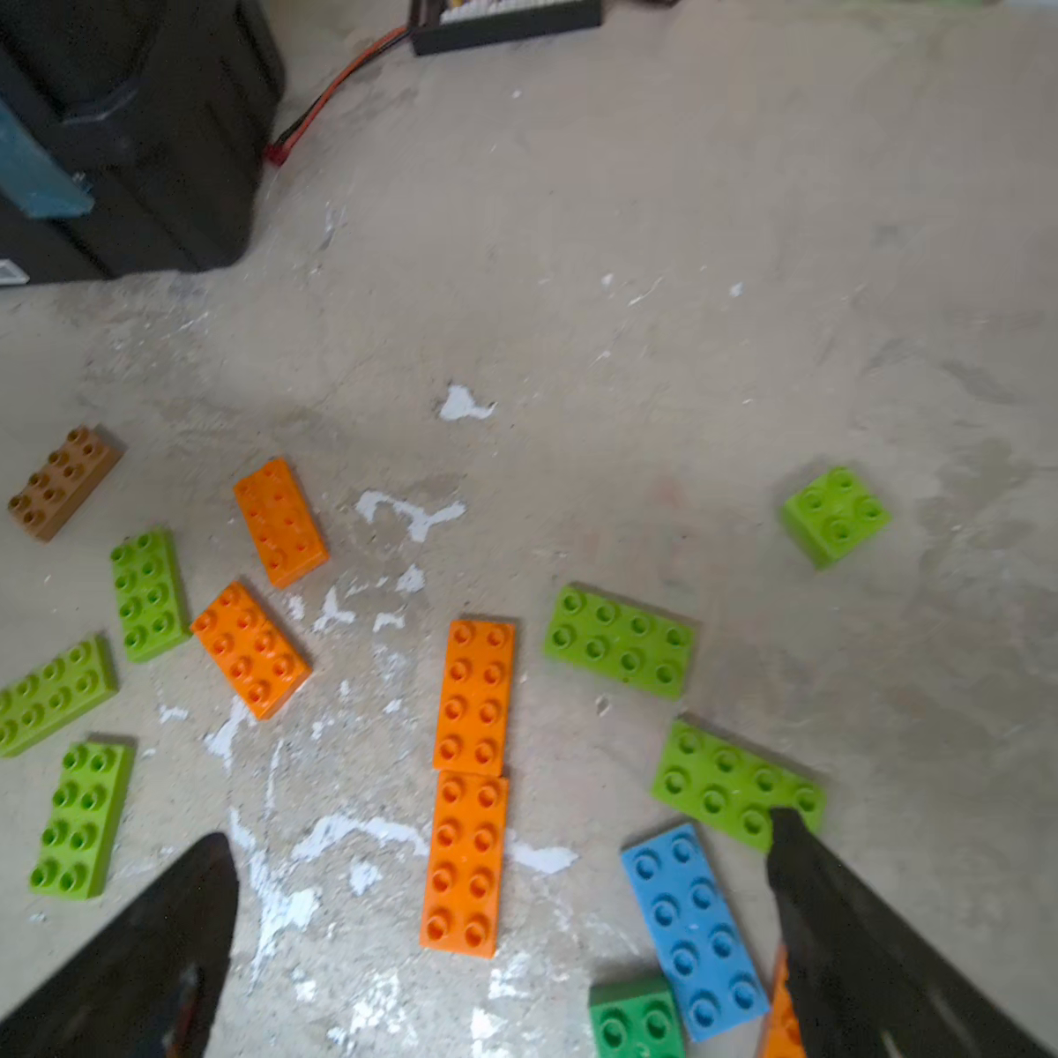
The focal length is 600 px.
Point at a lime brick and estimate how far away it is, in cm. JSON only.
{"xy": [58, 692], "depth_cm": 31.0}
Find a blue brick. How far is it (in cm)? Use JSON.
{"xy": [699, 949], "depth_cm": 23.0}
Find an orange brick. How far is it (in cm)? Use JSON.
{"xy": [252, 651], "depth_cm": 30.0}
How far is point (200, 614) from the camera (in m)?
0.323
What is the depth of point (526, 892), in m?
0.255
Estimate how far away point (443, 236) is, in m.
0.380
